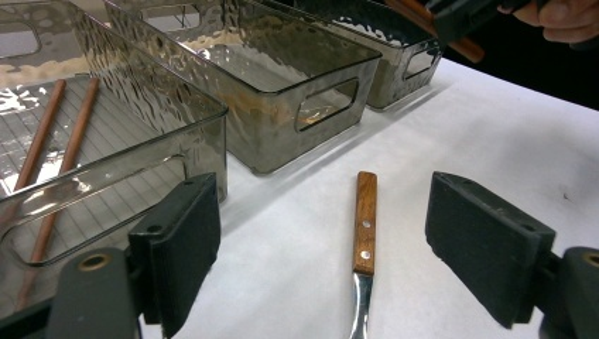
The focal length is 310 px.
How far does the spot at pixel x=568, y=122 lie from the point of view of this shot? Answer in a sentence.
From where the picture was taken, the spot at pixel x=568, y=122 is about 16.0 inches away.
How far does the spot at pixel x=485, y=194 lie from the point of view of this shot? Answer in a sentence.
From where the picture was taken, the spot at pixel x=485, y=194 is about 3.2 inches away.
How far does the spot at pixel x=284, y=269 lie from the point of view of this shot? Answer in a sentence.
From where the picture was taken, the spot at pixel x=284, y=269 is about 7.6 inches away.
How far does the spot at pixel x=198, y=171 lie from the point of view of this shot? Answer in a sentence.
From where the picture was taken, the spot at pixel x=198, y=171 is about 7.5 inches away.
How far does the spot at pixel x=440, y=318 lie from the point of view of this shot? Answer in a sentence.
From where the picture was taken, the spot at pixel x=440, y=318 is about 7.1 inches away.
